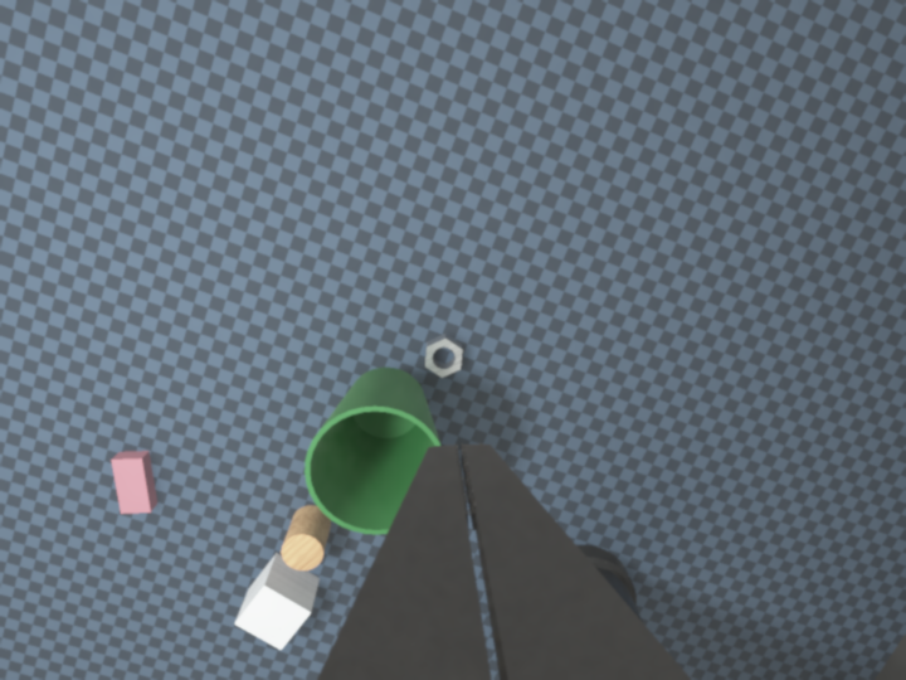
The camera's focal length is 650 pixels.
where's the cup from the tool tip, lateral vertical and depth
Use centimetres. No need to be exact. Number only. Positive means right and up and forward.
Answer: -4, -13, +28
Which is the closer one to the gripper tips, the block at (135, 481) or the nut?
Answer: nut
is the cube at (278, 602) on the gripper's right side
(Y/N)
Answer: N
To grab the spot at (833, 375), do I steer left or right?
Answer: right
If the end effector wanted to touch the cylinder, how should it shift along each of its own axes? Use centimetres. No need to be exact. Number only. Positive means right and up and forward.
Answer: -9, -19, +27
